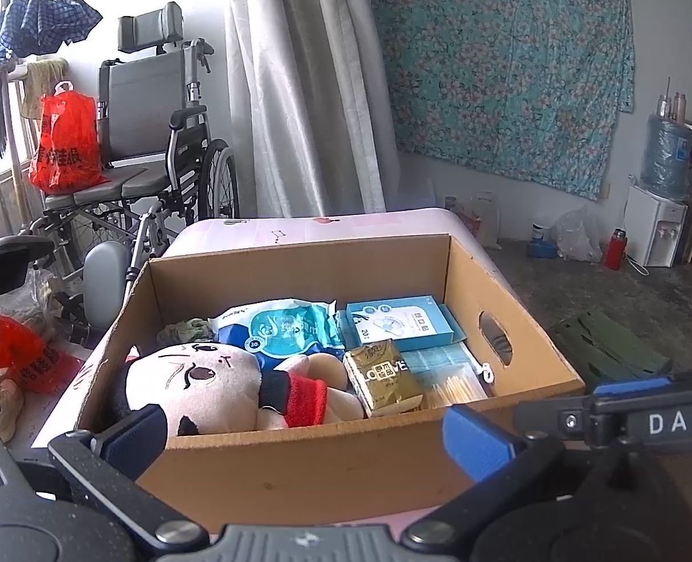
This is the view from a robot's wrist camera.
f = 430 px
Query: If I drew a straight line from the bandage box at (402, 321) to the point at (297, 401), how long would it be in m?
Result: Approx. 0.203 m.
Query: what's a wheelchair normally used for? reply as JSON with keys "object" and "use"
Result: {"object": "wheelchair", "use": "helping a person who has trouble walking move around while seated"}
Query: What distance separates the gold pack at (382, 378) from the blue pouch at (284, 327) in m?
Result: Approx. 0.135 m.
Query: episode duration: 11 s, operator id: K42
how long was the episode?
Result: The episode lasted 11 s.
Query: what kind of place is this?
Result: Indoor room, likely a home
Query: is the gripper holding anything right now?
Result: No, nothing is held between the gripper's jaws.
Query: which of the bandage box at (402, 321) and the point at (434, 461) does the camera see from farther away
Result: The bandage box at (402, 321).
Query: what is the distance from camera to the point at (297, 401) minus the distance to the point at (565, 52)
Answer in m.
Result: Approx. -1.104 m.
